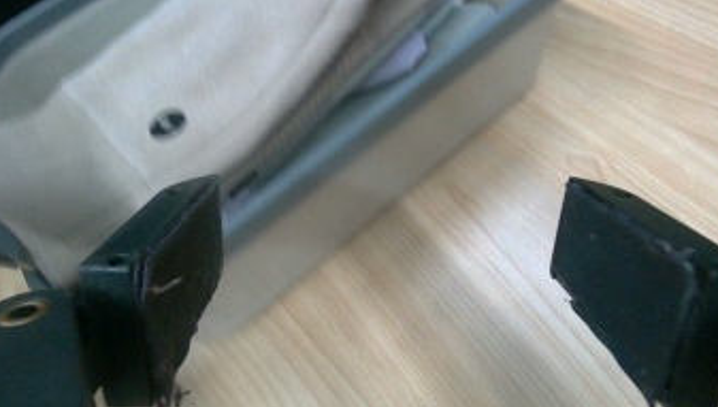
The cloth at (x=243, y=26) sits 20.5 centimetres from the camera.
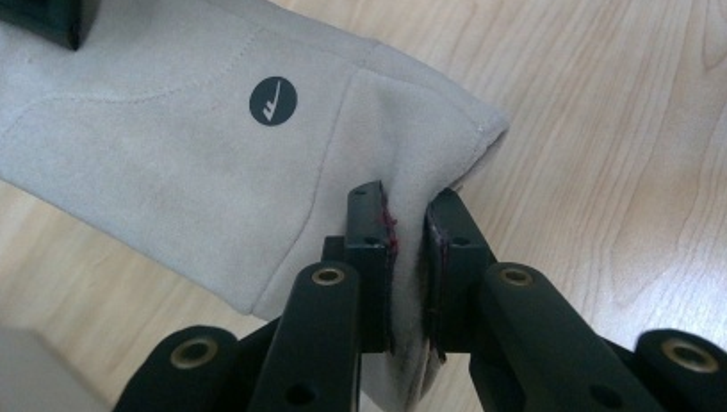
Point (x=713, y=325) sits 15.2 centimetres from the camera.
